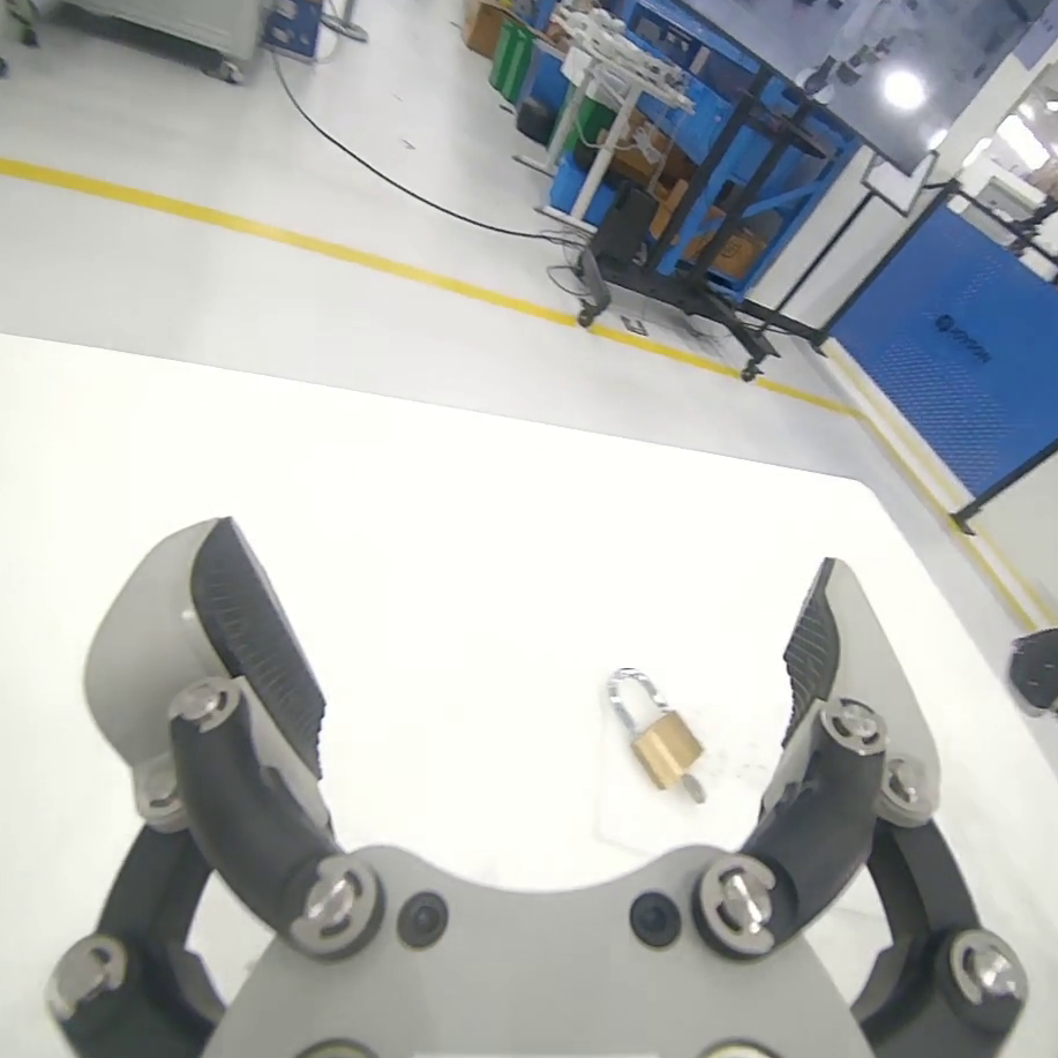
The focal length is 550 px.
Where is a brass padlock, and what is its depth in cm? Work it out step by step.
Position in the image: (668, 748)
Endpoints: (610, 675), (704, 799)
Apparent span = sqrt((704 - 610)**2 + (799 - 675)**2) = 156 px
Physical span ~ 9.9 cm
Depth = focal length * physical span / apparent span = 550 * 9.9 / 156 = 34.9 cm
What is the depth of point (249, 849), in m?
0.068
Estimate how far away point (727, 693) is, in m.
0.418
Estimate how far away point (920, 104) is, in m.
2.134
